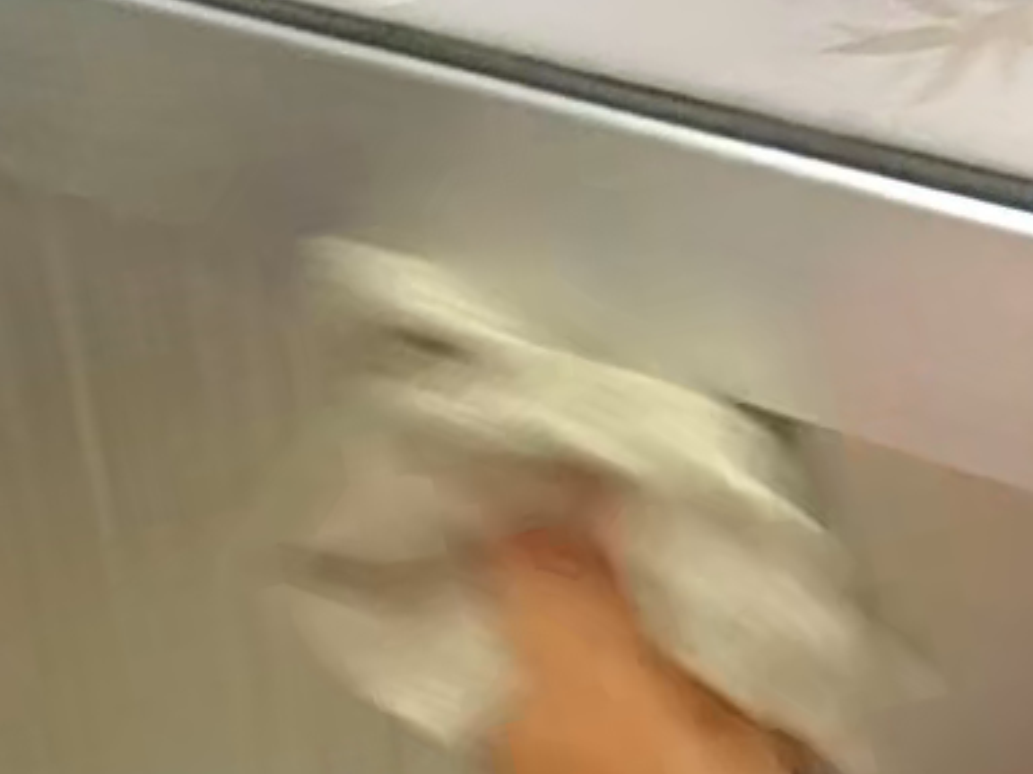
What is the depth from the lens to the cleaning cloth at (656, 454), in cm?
39.3
